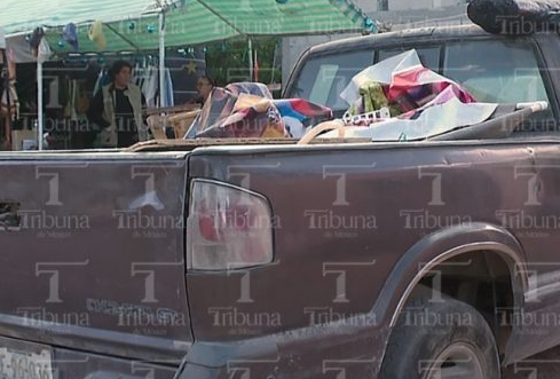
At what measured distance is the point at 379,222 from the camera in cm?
294

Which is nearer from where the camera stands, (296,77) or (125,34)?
(296,77)

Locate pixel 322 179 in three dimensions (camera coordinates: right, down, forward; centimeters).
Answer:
(14, -3, 277)

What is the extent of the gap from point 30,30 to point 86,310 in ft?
30.1

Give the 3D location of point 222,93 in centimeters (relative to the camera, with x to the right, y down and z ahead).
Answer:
(-31, -53, 474)

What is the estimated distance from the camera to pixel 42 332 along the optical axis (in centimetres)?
299

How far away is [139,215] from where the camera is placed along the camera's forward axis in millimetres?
2711

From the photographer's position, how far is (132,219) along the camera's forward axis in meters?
2.73

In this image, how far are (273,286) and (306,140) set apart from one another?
1183mm

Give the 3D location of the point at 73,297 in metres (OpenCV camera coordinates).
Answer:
(-0.70, 0.36, 2.92)

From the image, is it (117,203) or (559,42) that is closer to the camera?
(117,203)

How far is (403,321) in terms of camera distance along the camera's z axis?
3148mm

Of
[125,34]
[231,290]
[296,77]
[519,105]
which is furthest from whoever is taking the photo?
[125,34]

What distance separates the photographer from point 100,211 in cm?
283

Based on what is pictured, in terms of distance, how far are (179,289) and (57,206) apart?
1.96ft

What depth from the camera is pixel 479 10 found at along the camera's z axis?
421 centimetres

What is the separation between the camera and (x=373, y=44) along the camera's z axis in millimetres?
4883

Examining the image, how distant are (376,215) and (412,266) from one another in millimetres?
249

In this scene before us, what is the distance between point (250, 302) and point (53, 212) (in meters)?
0.81

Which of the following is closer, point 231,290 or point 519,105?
point 231,290

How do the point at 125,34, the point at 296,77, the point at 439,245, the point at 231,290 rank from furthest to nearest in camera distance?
the point at 125,34 > the point at 296,77 > the point at 439,245 > the point at 231,290

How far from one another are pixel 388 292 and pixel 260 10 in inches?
368

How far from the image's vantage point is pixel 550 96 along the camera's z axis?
409 centimetres
